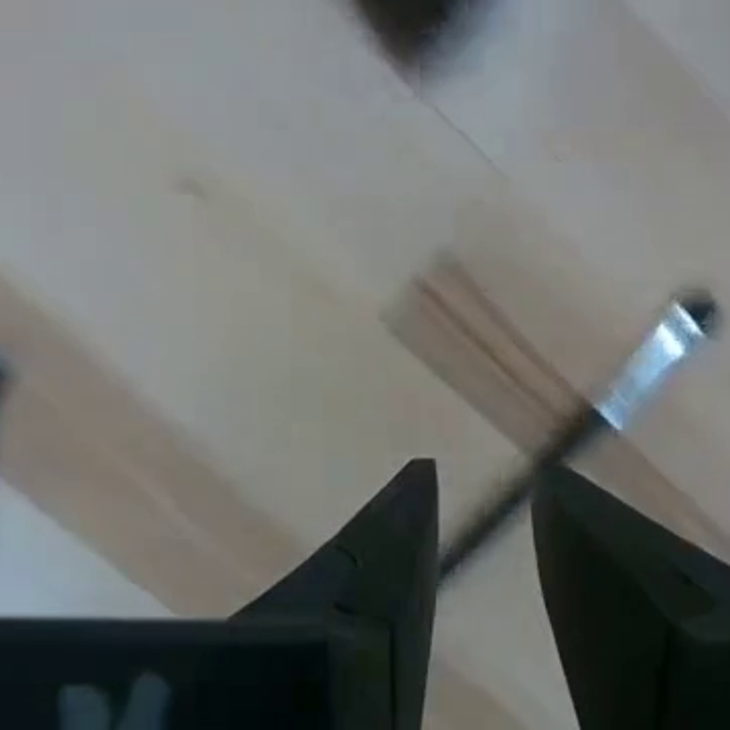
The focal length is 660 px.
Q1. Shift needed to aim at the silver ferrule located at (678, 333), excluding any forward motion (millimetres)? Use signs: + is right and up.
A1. (49, 9)

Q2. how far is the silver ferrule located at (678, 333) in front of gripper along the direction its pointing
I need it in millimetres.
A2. 51

